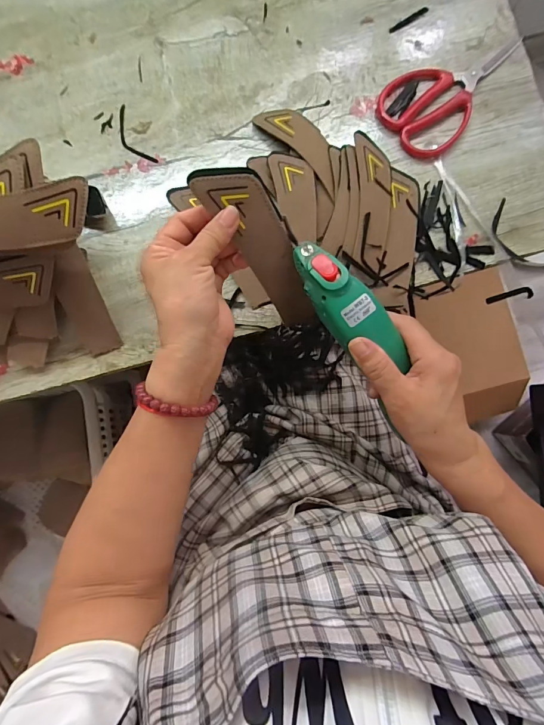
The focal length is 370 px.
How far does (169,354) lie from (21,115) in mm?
384

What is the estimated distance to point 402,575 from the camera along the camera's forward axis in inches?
8.84

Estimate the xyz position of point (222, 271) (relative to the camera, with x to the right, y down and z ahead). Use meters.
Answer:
(-0.044, -0.081, 0.328)

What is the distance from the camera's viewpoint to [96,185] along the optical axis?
411mm

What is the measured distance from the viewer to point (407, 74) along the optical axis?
16.87 inches

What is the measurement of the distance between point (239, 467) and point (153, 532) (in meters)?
0.15

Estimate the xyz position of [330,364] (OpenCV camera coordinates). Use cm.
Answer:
(6.5, 0.2, 40.7)

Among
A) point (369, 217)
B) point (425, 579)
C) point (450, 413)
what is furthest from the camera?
point (369, 217)

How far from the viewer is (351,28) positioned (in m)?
0.44

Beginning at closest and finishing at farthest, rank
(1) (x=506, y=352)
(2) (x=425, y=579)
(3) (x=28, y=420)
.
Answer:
1. (2) (x=425, y=579)
2. (3) (x=28, y=420)
3. (1) (x=506, y=352)

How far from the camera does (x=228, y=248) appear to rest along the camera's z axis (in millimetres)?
318

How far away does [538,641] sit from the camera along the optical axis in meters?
0.18

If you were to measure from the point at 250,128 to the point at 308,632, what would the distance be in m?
0.47

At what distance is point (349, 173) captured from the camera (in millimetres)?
398

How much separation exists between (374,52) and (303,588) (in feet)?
1.81

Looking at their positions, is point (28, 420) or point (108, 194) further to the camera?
point (28, 420)

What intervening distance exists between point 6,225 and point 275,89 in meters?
0.33

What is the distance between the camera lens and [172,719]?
0.525 ft

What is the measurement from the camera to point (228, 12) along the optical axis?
438 mm

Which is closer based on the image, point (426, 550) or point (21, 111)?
point (426, 550)

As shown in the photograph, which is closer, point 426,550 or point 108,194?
point 426,550

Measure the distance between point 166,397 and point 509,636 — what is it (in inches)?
9.23

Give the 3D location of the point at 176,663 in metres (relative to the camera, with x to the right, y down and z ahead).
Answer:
(-0.048, 0.152, 0.186)
